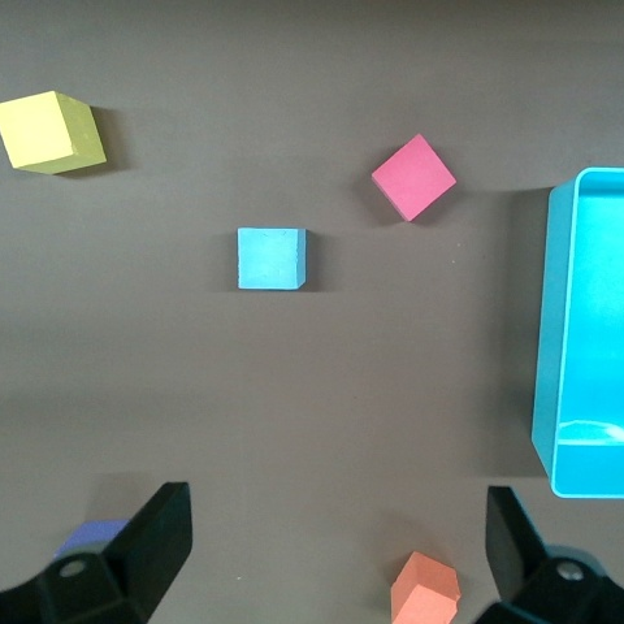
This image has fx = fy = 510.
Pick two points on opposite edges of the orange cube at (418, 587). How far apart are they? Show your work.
True size ≈ 8.4 cm
Edge pixels: (391, 587), (458, 587)
Size in the image = 458 − 391 = 67 px
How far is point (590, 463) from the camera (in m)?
0.557
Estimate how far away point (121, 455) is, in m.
0.605
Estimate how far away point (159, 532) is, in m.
0.128
